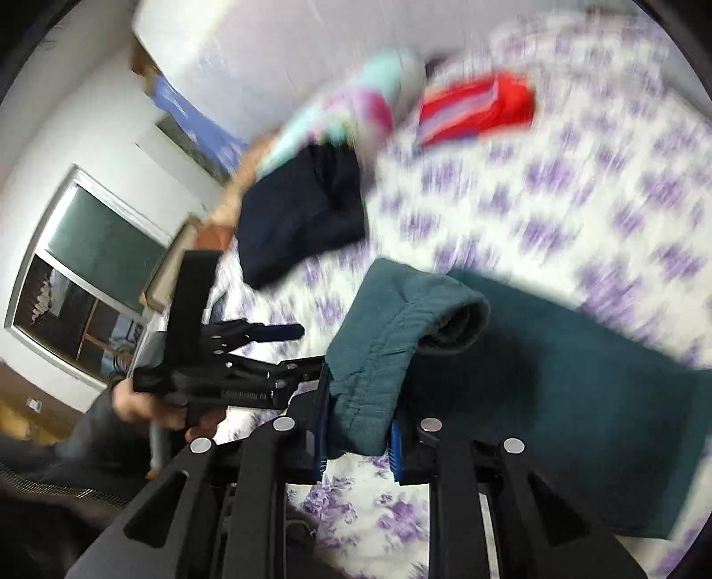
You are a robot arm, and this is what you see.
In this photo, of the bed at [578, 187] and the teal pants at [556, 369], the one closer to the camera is the teal pants.
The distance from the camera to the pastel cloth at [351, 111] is 44.0 centimetres.
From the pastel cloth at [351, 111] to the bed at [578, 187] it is 42.4 centimetres.
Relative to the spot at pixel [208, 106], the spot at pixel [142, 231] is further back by 56.0 centimetres.
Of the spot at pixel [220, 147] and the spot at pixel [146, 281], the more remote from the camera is the spot at pixel [146, 281].
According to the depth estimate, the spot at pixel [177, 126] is 125.2 centimetres from the camera.
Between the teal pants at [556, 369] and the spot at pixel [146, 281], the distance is 207.4 centimetres.
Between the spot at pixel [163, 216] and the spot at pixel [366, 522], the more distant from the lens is the spot at pixel [163, 216].
